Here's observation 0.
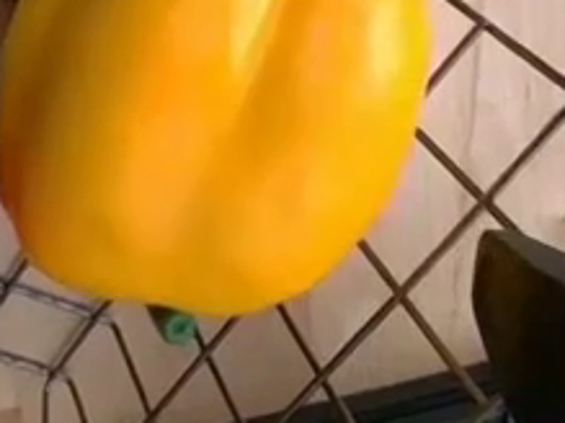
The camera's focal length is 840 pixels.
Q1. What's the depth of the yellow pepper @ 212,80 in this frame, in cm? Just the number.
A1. 13.2

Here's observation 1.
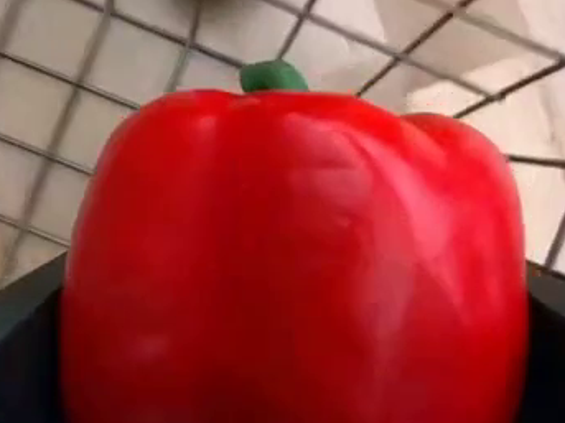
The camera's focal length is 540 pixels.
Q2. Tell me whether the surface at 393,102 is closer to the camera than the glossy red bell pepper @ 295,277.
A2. No

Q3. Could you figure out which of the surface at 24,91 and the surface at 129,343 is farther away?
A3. surface at 24,91

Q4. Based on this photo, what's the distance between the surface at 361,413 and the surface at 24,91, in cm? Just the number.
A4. 15.6

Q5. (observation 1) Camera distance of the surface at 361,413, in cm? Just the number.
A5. 6.4

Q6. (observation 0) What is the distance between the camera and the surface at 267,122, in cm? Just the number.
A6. 13.7

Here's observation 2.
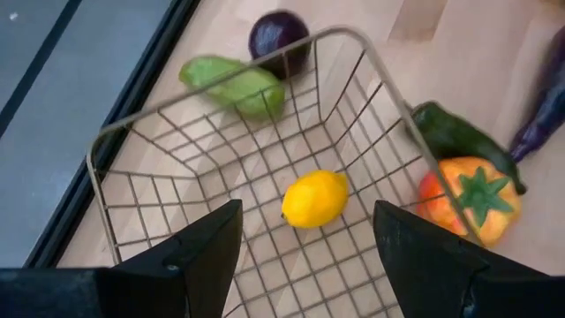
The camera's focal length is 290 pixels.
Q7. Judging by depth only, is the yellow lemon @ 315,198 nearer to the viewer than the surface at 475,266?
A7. No

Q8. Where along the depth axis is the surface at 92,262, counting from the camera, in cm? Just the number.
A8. 32.5

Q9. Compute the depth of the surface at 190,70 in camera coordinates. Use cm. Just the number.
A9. 32.5

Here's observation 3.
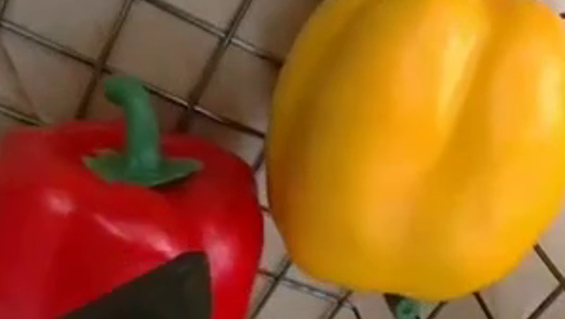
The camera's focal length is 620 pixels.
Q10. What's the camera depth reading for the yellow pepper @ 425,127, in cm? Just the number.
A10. 13.0

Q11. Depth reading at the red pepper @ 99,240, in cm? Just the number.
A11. 13.4

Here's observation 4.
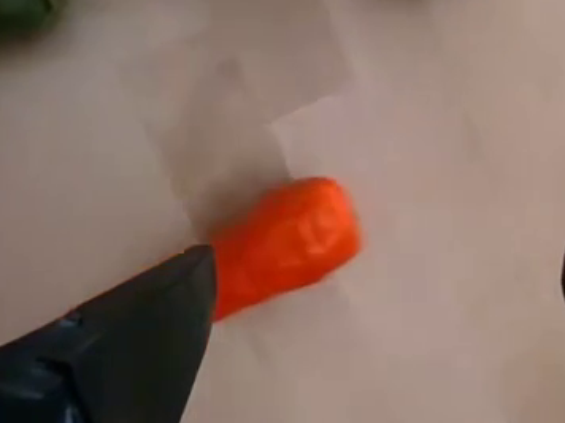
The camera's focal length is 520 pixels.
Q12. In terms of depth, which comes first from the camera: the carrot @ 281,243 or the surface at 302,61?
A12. carrot @ 281,243

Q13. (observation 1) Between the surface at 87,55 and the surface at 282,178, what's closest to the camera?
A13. surface at 282,178

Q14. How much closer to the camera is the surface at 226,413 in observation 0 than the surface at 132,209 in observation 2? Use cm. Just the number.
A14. 4.8

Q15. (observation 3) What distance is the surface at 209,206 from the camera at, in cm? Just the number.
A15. 15.0

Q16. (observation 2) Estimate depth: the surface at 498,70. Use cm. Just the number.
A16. 32.7

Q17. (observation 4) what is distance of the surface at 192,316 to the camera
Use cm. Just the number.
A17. 9.7

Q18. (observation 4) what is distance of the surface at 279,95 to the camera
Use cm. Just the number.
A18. 23.4

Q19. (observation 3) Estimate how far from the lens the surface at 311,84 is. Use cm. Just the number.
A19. 14.2

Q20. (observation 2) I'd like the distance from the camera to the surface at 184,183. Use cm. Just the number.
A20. 33.8

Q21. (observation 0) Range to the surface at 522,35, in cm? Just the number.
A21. 23.1

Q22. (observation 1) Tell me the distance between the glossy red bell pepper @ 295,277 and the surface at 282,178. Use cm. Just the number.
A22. 1.2

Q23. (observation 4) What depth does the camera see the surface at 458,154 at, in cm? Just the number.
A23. 24.6

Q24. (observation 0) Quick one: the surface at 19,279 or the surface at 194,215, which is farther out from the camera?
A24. surface at 19,279

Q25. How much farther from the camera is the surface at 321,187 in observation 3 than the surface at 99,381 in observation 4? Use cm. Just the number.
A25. 7.0

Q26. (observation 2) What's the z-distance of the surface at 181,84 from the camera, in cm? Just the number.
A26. 36.8

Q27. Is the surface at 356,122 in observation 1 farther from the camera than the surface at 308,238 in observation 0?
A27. No

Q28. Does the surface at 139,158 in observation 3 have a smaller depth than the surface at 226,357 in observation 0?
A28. Yes

